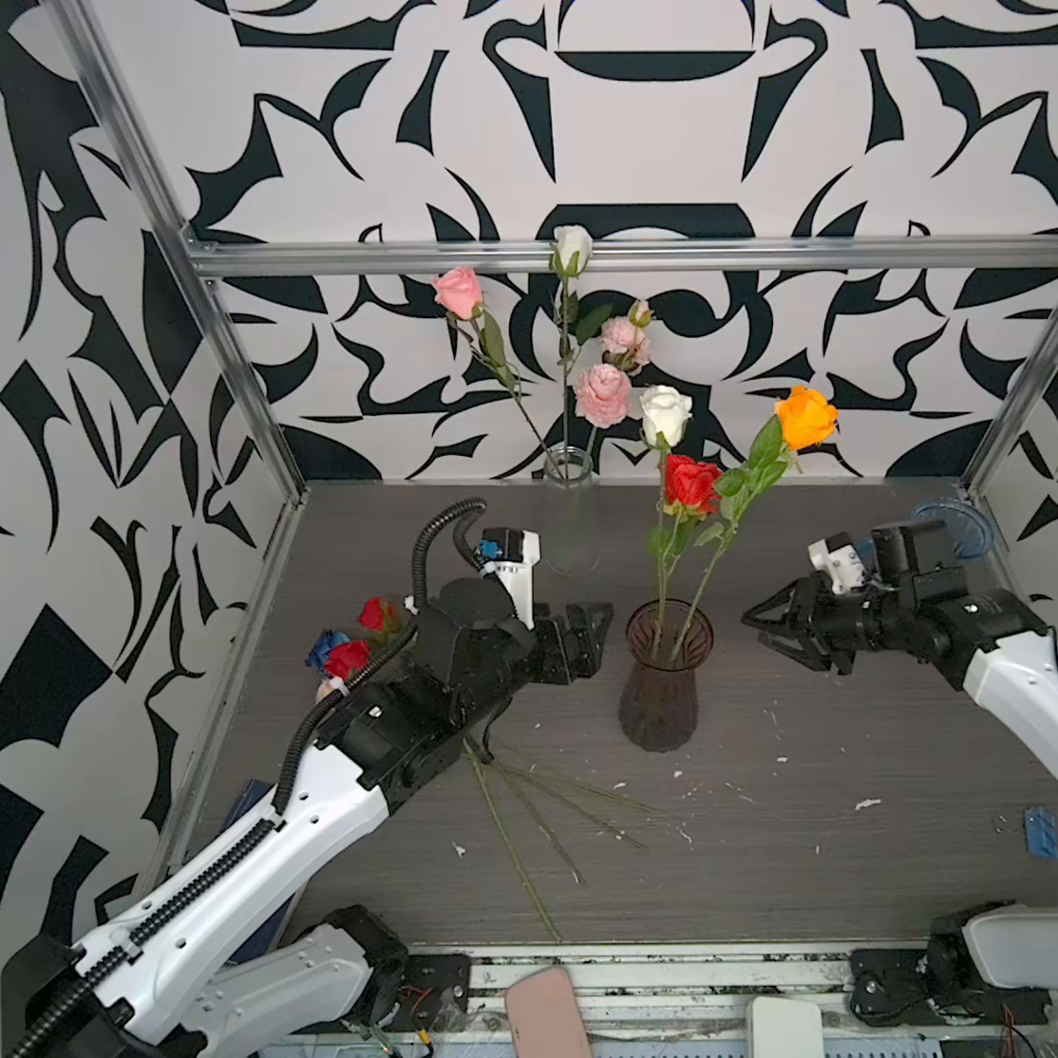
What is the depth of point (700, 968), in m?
0.781
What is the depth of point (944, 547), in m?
0.635
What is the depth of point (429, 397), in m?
1.169
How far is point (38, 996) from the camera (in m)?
0.386
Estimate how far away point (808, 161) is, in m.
0.890
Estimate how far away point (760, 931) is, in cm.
80.0
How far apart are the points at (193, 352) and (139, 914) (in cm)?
82.8
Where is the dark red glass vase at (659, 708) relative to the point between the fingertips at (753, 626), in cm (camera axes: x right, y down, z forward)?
-9.4, 12.1, 14.5
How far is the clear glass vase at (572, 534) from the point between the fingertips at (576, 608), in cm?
33.3
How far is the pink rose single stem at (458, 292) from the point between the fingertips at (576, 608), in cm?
40.9
